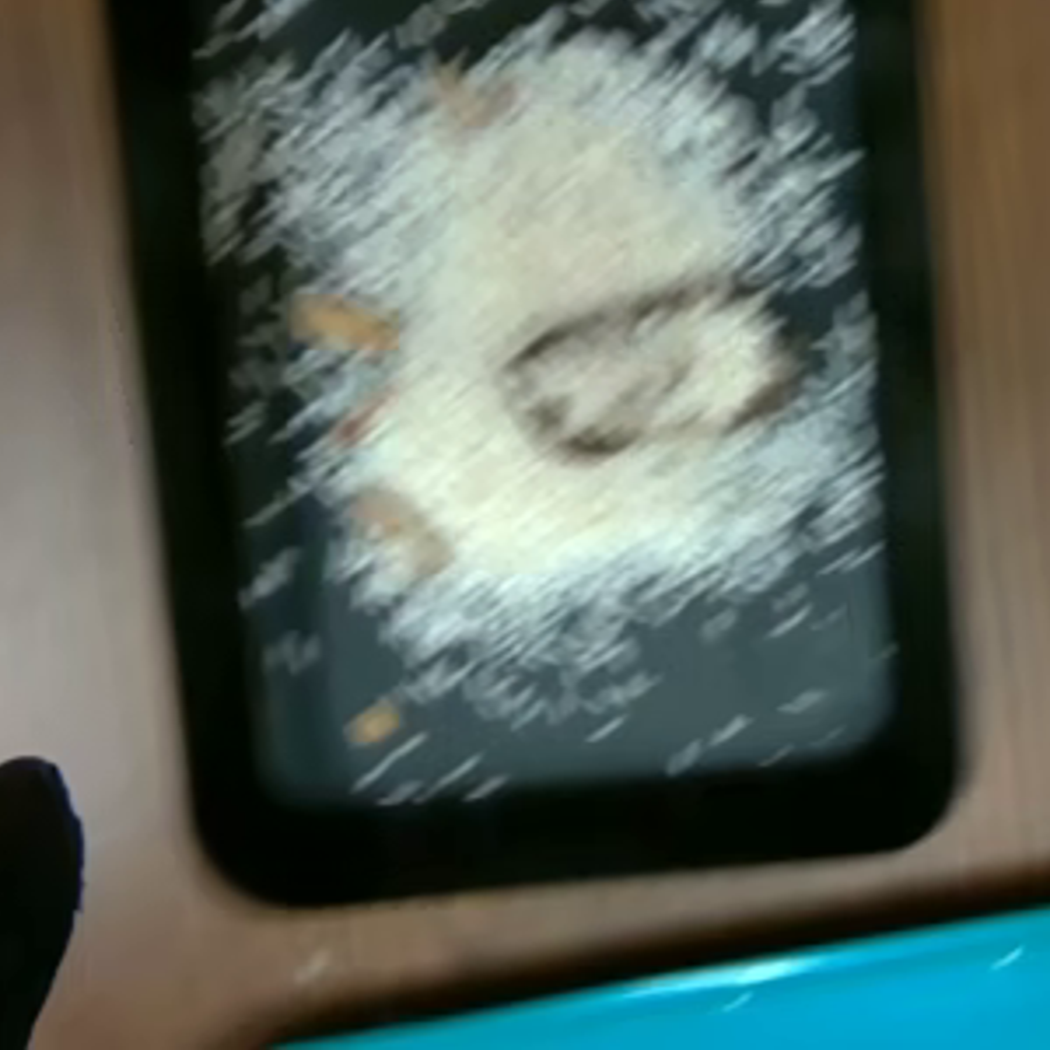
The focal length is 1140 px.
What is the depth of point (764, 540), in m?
0.303
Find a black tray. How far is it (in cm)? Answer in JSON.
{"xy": [673, 789], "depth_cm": 30.6}
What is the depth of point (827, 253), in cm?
30.0
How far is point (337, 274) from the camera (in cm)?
29.2
